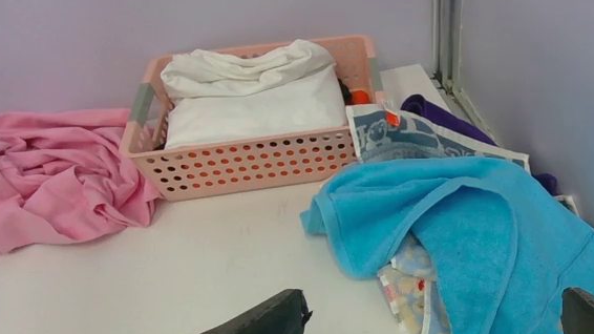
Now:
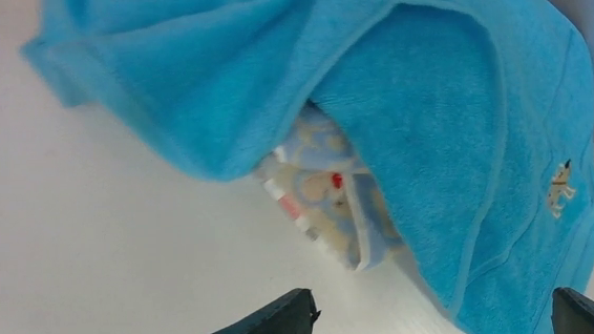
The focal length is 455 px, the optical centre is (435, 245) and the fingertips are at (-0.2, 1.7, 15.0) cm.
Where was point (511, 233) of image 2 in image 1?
[521, 327]
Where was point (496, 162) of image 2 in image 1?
[508, 269]
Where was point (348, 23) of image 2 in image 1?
[438, 194]
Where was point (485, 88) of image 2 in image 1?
[507, 232]
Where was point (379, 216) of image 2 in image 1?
[440, 312]
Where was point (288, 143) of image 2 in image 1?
[398, 255]
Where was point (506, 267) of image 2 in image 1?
out of view
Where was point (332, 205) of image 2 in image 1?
[414, 301]
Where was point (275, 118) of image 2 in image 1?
[393, 237]
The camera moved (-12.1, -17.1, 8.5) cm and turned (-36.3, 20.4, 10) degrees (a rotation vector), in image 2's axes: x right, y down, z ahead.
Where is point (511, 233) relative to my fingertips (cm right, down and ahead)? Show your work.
Same point in image 1: (521, 327)
Lens distortion: small
Corrected for the turn = (521, 327) rotated by (36.3, -20.4, -10) degrees = (339, 18)
Shift in y = 18 - 233 = -215 px
Pixels from centre = 18 - 245 = -227 px
Depth = (focal length * move down - pixels from centre * move ahead) / shift = (455 * (-17.1) - (-227) * 8.5) / (-215) = (-7780.5 - (-1929.5)) / (-215) = -5851 / (-215) = 27.2 cm
Right of the camera = (x - centre x) * depth / focal length = (511 - 435) * 27.2 / 455 = 4.5 cm
Down from the camera = (y - centre y) * depth / focal length = (233 - 245) * 27.2 / 455 = -0.7 cm
Offset = (right, down, depth) - fingertips = (4.5, -0.7, 27.2) - (-0.2, 1.7, 15.0) = (4.7, -2.4, 12.2) cm
Would the fingertips close on that exact spot? no
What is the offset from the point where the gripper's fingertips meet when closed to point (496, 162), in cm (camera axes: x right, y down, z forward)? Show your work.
Same point in image 1: (508, 269)
Lens distortion: small
Corrected for the turn = (508, 269) rotated by (36.3, -20.4, -10) degrees = (310, -57)
Shift in y = -57 - 162 = -219 px
Pixels from centre = -57 - 245 = -302 px
Depth = (focal length * move down - pixels from centre * move ahead) / shift = (455 * (-17.1) - (-302) * 8.5) / (-219) = (-7780.5 - (-2567)) / (-219) = -5213.5 / (-219) = 23.8 cm
Right of the camera = (x - centre x) * depth / focal length = (496 - 435) * 23.8 / 455 = 3.2 cm
Down from the camera = (y - centre y) * depth / focal length = (162 - 245) * 23.8 / 455 = -4.3 cm
Offset = (right, down, depth) - fingertips = (3.2, -4.3, 23.8) - (-0.2, 1.7, 15.0) = (3.4, -6.0, 8.8) cm
Would the fingertips close on that exact spot? no
